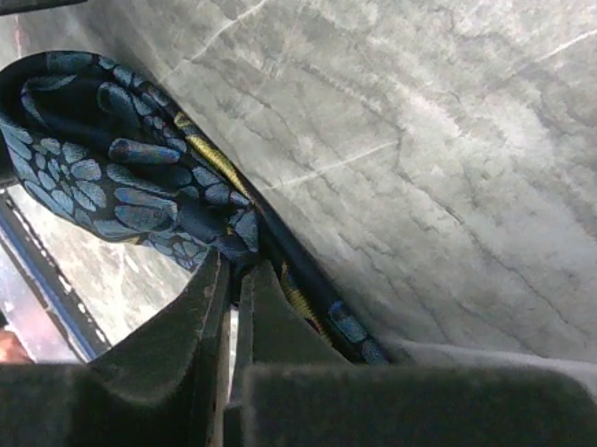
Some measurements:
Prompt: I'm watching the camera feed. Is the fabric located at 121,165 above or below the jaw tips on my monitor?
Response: above

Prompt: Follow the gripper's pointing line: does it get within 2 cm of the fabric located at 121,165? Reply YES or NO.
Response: NO

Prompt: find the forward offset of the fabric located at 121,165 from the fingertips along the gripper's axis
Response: approx. 0.016 m

